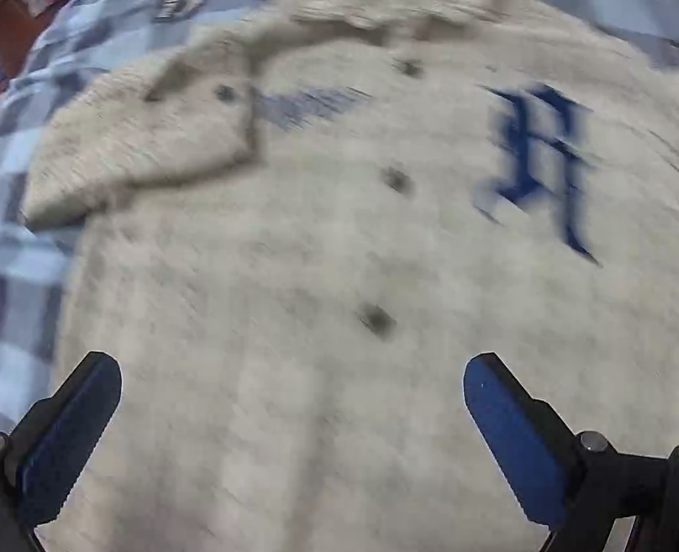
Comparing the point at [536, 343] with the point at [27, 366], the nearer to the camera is the point at [536, 343].
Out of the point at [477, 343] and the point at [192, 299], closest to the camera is the point at [477, 343].
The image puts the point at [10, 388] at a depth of 30.3 centimeters.
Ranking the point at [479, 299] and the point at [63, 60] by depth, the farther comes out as the point at [63, 60].
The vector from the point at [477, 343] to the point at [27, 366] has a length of 39.4 centimeters.
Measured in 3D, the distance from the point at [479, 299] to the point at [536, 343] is 4.7 centimeters.
